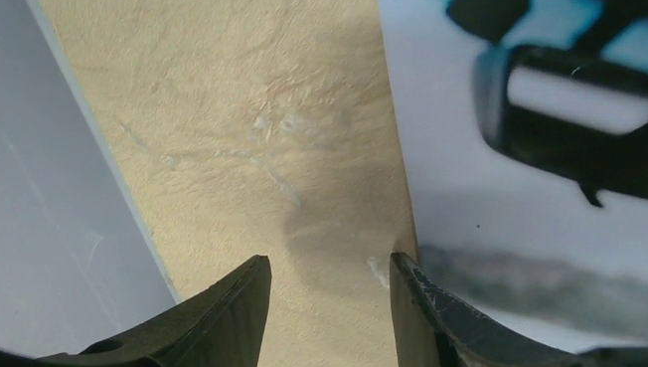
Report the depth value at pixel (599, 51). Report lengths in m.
0.095 m
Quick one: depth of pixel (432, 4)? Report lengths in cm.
10.6 cm
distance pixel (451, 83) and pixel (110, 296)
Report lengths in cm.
21.8 cm
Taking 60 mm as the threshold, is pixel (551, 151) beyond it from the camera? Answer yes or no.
Yes
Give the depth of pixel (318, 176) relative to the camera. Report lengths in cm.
14.5 cm
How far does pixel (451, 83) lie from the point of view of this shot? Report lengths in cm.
11.3 cm
